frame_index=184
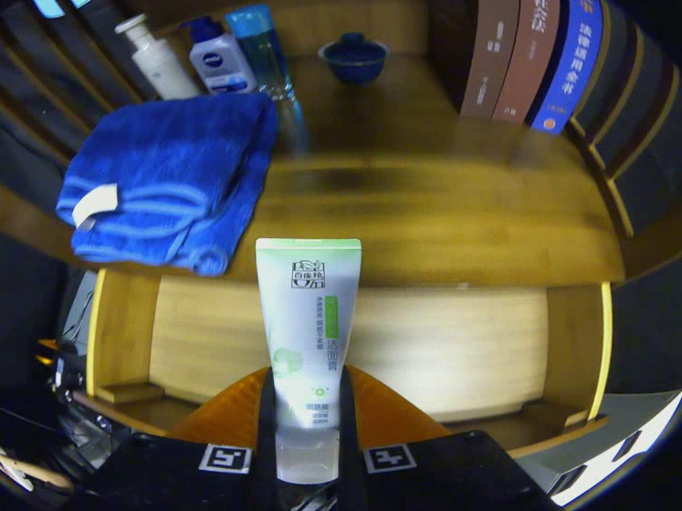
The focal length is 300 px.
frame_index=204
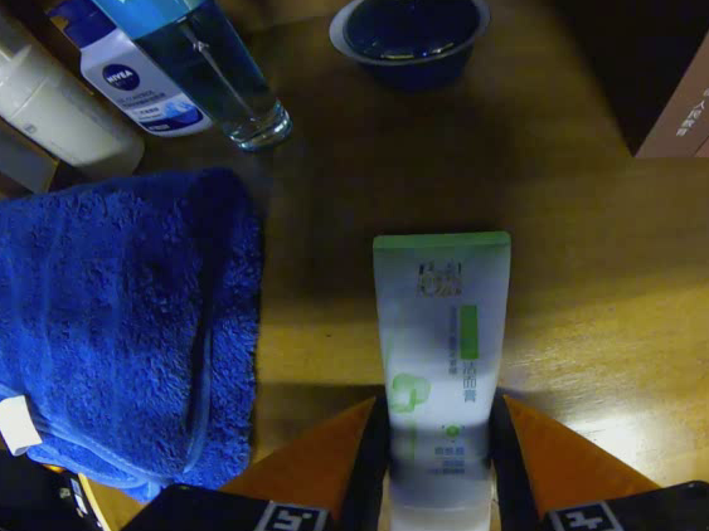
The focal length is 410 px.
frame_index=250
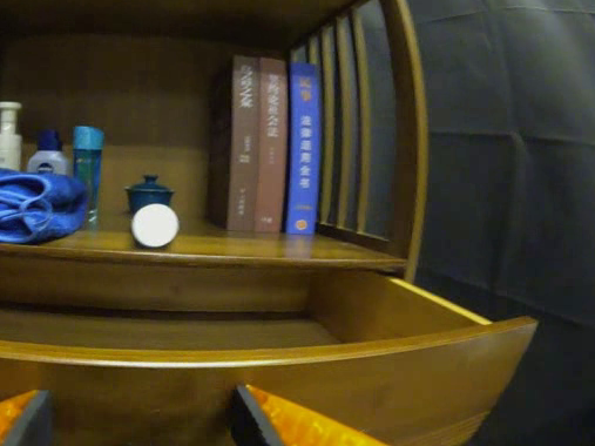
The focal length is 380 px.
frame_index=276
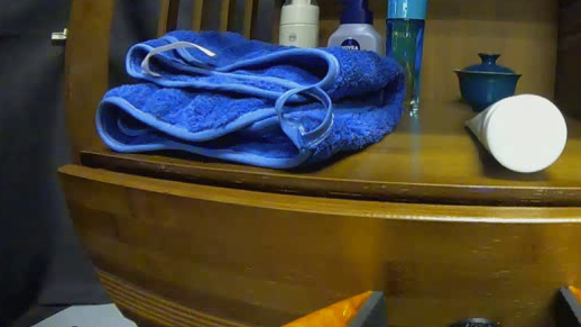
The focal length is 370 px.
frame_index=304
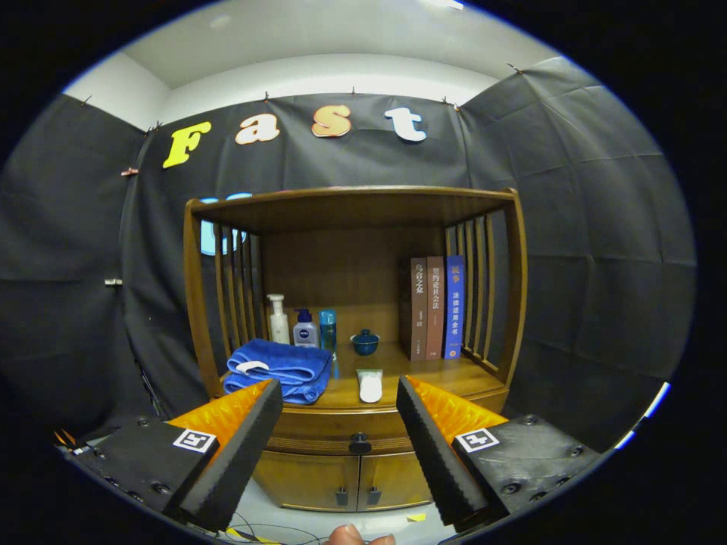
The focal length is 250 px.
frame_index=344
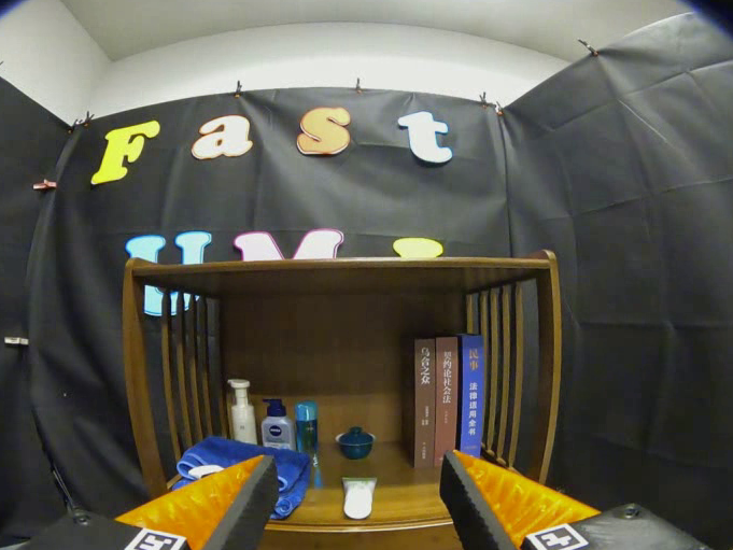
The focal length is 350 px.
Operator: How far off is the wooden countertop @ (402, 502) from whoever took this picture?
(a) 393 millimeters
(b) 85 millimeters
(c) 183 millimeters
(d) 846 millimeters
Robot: (a) 393 millimeters
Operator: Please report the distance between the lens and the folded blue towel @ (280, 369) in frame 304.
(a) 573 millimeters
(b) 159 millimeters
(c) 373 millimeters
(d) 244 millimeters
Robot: (c) 373 millimeters
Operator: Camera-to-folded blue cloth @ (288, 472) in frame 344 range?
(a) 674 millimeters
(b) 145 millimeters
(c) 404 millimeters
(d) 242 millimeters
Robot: (c) 404 millimeters
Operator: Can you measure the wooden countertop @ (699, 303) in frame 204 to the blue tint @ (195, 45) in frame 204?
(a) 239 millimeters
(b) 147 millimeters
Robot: (a) 239 millimeters
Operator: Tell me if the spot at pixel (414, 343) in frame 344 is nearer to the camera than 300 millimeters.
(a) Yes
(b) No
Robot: (b) No
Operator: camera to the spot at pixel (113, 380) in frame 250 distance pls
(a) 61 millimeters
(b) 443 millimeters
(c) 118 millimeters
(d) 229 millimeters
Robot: (c) 118 millimeters
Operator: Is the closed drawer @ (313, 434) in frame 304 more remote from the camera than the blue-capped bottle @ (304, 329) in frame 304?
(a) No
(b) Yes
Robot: (a) No
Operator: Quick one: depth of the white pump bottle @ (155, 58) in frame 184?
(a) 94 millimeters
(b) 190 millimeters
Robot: (b) 190 millimeters
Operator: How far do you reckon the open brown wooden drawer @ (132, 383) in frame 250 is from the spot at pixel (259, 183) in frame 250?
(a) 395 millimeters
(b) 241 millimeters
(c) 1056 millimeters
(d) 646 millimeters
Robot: (a) 395 millimeters
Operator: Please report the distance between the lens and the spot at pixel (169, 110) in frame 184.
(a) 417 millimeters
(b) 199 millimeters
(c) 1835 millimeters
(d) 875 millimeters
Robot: (b) 199 millimeters
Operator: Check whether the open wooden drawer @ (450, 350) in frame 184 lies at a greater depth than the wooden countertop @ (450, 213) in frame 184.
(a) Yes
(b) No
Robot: (a) Yes
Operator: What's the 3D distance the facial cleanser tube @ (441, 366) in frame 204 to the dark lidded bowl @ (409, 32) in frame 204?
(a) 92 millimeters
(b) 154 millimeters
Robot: (b) 154 millimeters
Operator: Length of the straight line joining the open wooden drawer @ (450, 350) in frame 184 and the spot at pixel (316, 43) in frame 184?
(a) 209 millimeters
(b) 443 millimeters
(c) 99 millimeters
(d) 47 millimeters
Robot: (b) 443 millimeters
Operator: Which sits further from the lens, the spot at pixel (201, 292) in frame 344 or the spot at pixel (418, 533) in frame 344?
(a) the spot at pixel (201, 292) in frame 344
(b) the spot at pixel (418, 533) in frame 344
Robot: (a) the spot at pixel (201, 292) in frame 344
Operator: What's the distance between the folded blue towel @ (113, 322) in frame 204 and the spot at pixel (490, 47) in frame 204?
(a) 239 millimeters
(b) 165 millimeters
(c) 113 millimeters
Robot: (a) 239 millimeters
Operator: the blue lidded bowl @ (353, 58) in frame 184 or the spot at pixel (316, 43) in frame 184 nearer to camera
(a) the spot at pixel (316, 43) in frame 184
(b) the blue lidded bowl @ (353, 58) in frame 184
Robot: (b) the blue lidded bowl @ (353, 58) in frame 184
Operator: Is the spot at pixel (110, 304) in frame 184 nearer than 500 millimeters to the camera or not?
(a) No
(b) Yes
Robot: (b) Yes
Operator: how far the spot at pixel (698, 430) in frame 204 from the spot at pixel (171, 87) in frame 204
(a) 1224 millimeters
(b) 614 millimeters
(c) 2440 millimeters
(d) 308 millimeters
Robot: (d) 308 millimeters
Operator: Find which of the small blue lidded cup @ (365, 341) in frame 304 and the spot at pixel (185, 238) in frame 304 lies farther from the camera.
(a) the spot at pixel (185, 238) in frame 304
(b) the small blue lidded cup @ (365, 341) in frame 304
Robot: (b) the small blue lidded cup @ (365, 341) in frame 304
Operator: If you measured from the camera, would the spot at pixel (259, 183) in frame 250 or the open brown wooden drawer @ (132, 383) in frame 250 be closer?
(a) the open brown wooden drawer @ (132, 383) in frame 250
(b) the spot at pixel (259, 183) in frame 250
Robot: (a) the open brown wooden drawer @ (132, 383) in frame 250
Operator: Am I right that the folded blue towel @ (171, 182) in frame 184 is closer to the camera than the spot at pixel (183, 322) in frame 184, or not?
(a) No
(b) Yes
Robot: (b) Yes
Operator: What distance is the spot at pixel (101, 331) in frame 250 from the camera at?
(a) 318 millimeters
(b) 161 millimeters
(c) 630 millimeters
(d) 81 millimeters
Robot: (a) 318 millimeters
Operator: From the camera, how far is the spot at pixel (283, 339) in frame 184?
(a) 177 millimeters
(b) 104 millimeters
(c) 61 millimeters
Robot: (b) 104 millimeters
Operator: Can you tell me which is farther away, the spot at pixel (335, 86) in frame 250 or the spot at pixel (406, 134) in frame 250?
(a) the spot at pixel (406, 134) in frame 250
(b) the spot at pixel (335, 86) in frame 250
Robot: (b) the spot at pixel (335, 86) in frame 250
